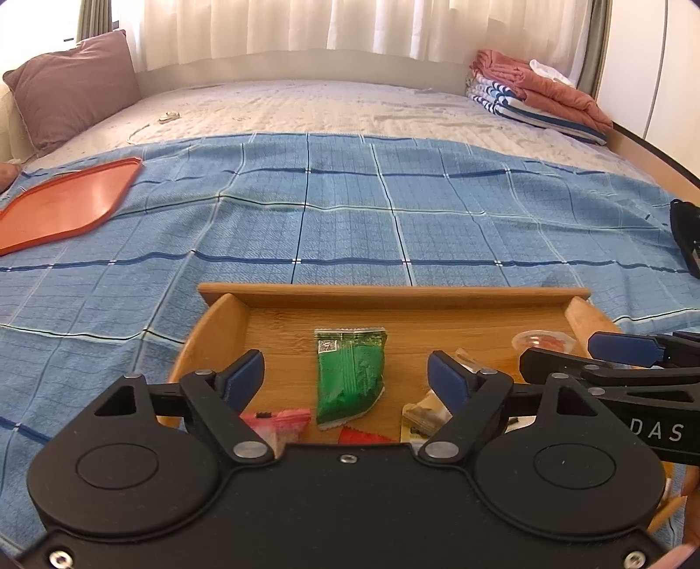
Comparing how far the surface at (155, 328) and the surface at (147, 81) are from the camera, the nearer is the surface at (155, 328).
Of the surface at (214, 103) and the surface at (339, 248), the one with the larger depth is the surface at (214, 103).
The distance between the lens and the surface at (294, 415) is 17.8 centimetres.
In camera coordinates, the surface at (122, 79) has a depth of 93.4 centimetres.
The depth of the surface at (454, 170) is 49.1 centimetres.
